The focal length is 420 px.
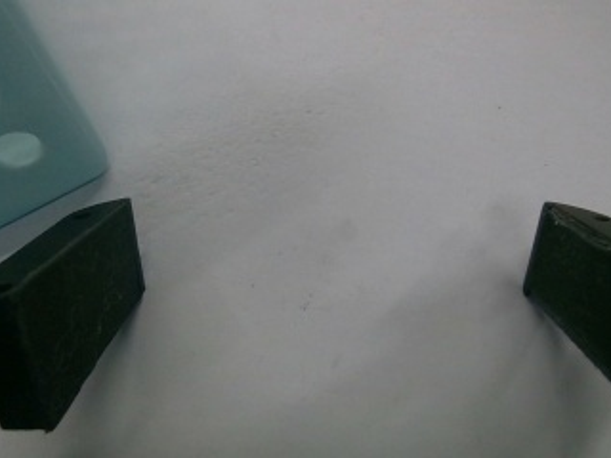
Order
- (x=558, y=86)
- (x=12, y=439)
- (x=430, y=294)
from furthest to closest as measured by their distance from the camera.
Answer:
1. (x=558, y=86)
2. (x=430, y=294)
3. (x=12, y=439)

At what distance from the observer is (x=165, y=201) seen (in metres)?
0.108

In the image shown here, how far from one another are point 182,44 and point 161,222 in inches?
2.53

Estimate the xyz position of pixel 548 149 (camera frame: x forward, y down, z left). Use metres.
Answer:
(0.119, -0.023, -0.070)

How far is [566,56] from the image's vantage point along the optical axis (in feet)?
0.447

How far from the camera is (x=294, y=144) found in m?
0.117

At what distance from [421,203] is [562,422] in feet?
0.190

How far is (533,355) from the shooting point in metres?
0.093

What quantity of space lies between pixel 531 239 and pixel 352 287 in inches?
1.91

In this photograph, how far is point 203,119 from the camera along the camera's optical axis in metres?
0.120

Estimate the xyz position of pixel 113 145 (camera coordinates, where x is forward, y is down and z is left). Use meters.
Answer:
(0.115, -0.023, 0.053)

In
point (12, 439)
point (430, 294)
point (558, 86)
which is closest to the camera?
point (12, 439)

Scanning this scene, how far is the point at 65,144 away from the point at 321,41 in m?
0.085

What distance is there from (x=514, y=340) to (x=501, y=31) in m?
0.106

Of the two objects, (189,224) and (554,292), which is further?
(189,224)

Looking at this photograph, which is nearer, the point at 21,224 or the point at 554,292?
the point at 554,292

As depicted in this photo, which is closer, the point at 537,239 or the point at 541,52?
the point at 537,239

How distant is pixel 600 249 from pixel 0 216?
127 mm

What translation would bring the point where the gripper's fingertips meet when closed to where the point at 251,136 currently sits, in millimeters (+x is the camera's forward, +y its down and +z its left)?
(6, -28, 26)

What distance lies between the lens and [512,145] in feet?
0.389

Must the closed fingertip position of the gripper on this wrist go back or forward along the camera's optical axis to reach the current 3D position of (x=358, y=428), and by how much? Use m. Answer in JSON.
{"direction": "back", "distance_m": 0.026}

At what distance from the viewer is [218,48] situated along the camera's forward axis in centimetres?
13.3

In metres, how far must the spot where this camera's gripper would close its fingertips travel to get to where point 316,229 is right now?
0.010

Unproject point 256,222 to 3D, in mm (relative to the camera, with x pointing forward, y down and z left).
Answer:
(106, -2, 12)

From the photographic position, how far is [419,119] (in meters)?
0.122

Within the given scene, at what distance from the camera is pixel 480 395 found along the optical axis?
8.9cm

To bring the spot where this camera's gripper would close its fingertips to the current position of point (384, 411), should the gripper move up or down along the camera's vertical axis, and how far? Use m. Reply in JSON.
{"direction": "down", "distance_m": 0.036}
